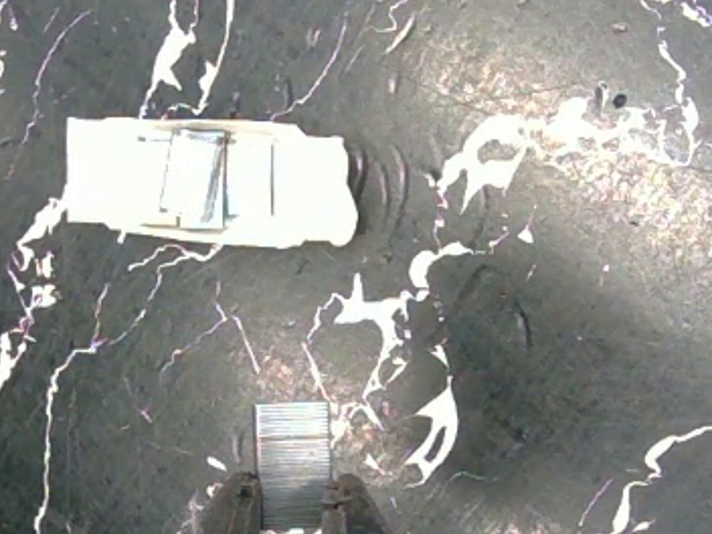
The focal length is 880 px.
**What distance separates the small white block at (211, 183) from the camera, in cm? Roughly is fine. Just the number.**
23

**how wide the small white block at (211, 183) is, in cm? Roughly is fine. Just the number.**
3

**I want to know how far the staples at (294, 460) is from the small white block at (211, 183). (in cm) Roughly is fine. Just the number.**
11

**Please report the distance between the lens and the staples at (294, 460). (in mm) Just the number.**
145

